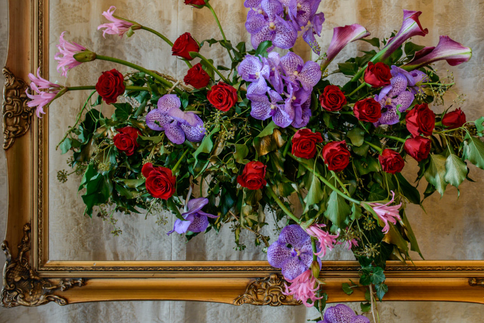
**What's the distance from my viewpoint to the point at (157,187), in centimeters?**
75 cm from the camera.

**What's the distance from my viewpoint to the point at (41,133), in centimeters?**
92 cm from the camera.

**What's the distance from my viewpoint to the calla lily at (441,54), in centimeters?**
82 cm from the camera.

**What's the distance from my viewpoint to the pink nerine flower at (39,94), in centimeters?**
83 cm from the camera.

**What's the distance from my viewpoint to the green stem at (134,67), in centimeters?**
82 cm from the camera.

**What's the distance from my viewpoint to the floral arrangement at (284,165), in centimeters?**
80 cm from the camera.

